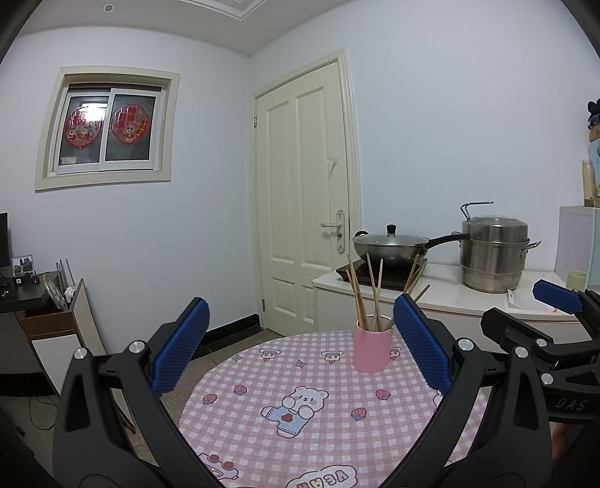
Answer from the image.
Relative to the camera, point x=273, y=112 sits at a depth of 162.4cm.
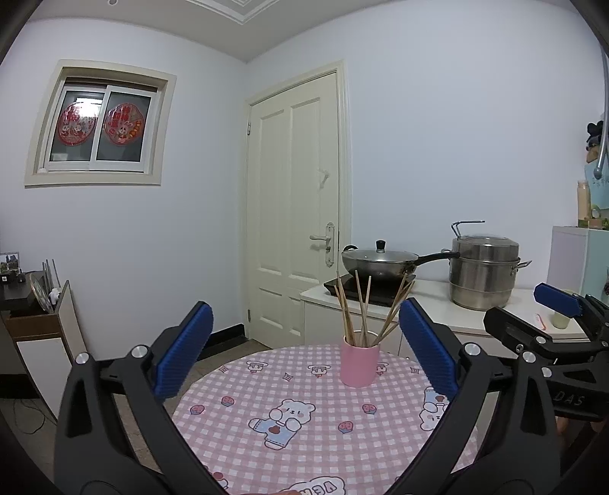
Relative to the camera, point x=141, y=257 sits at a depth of 126.8cm.
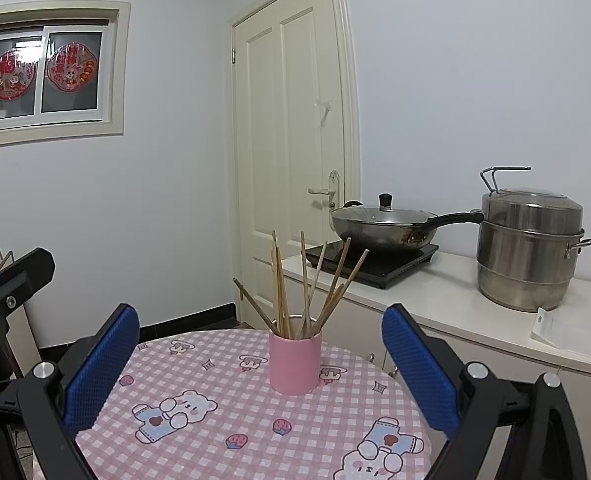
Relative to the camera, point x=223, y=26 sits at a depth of 165.9cm.
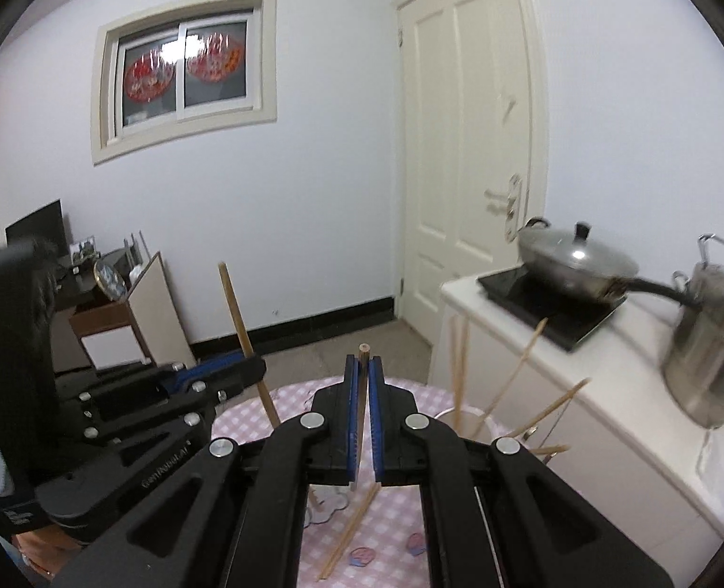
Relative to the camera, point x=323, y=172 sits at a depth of 148.1cm.
